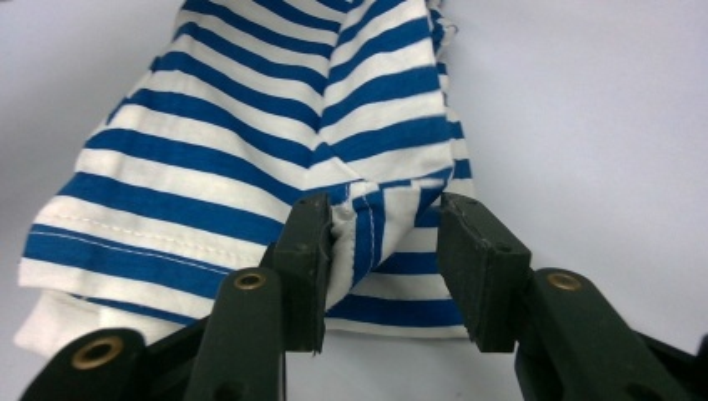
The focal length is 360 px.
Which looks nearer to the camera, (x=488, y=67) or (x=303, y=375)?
(x=303, y=375)

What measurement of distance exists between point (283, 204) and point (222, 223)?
2.3 centimetres

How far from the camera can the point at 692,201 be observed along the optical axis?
0.426 feet

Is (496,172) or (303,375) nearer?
(303,375)

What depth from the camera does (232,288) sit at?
0.218ft

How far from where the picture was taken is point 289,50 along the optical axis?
0.183m

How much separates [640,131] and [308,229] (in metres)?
0.145

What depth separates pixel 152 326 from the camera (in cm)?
11.8

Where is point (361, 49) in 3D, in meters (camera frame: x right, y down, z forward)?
(0.004, -0.069, 0.165)

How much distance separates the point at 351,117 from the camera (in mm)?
152

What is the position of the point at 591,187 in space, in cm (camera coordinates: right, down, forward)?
(9.1, -0.5, 13.7)

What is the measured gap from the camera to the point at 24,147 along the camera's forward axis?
0.644 feet

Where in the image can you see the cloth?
(368, 226)

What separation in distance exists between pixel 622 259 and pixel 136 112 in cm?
19.9

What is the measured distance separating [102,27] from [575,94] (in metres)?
0.284

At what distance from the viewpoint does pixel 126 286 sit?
0.405 ft

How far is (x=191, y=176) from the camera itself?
143 mm

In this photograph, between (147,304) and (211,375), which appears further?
(147,304)
